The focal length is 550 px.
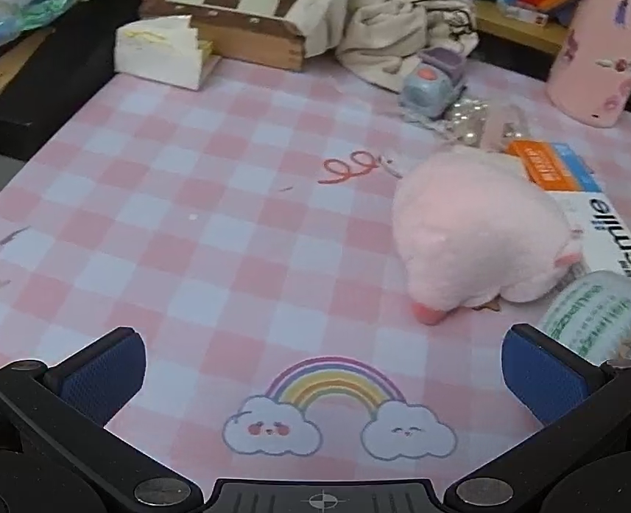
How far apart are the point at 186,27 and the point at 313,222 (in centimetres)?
19.2

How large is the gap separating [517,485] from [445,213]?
0.208 m

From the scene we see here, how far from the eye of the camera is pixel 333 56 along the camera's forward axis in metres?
0.487

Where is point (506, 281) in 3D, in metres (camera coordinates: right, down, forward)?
(0.101, 0.014, 0.281)

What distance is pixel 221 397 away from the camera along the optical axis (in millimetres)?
245

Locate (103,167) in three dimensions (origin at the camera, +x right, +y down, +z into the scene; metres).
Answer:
(-0.137, -0.055, 0.334)

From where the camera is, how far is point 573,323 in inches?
8.22

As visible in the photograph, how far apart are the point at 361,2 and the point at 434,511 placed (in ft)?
1.476

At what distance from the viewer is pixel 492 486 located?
0.063 m

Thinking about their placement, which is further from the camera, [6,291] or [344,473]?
[6,291]

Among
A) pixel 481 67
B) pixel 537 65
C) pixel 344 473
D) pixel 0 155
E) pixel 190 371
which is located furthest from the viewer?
pixel 537 65

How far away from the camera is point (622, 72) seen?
44.7cm

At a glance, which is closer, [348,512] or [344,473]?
[348,512]

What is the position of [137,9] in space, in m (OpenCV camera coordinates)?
(-0.156, -0.209, 0.423)

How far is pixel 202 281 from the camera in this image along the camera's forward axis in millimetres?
288

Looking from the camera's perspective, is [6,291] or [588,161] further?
[588,161]

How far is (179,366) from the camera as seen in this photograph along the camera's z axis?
252 millimetres

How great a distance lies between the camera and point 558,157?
0.359 m

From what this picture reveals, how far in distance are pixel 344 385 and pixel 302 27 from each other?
0.264 meters

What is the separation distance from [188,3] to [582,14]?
1.204 ft

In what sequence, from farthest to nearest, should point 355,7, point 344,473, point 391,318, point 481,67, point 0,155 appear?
point 481,67, point 355,7, point 0,155, point 391,318, point 344,473

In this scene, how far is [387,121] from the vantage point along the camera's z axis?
427mm

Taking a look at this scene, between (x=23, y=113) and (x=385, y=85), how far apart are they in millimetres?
296
